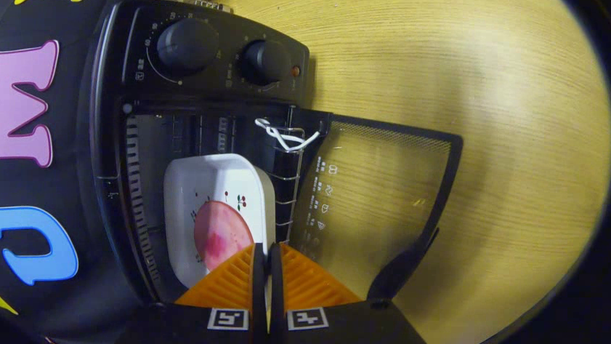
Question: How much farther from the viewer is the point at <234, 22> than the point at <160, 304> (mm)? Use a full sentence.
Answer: Subtracting the depth of the point at <160, 304> from that of the point at <234, 22> gives 61 mm.

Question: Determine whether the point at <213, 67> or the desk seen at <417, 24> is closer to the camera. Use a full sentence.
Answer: Measured from the camera, the closer of the point at <213, 67> and the desk seen at <417, 24> is the point at <213, 67>.

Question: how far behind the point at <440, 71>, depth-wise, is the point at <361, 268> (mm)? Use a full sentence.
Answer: Subtracting the depth of the point at <440, 71> from that of the point at <361, 268> gives 77 mm.

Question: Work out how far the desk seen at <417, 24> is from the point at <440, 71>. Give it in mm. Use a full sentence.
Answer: Between the desk seen at <417, 24> and the point at <440, 71>, the distance is 54 mm.

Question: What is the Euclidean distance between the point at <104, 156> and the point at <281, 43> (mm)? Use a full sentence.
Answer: From the point at <104, 156> to the point at <281, 43> it is 160 mm.

